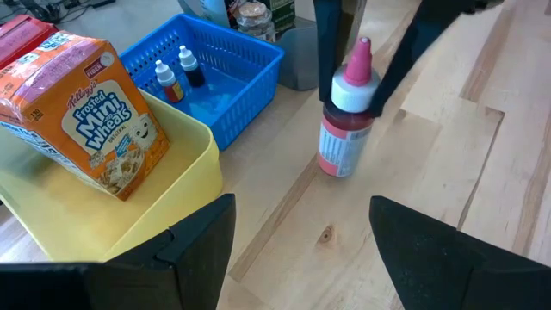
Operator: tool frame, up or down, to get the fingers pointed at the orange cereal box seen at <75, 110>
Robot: For pointing at the orange cereal box seen at <75, 110>, the required vertical shift in the gripper frame is up.
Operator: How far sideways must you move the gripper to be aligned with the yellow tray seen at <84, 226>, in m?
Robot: Roughly 0.183 m left for the yellow tray seen at <84, 226>.
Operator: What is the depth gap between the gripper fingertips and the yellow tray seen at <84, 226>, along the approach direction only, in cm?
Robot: 11.3 cm from the fingertips.
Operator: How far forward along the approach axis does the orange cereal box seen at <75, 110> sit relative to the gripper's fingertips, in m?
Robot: I'd say 0.087 m.
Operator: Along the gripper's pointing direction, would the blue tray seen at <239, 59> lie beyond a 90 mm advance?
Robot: yes
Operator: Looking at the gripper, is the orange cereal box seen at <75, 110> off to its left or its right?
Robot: Looks like left.
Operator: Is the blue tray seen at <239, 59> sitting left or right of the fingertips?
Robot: Left, I think.
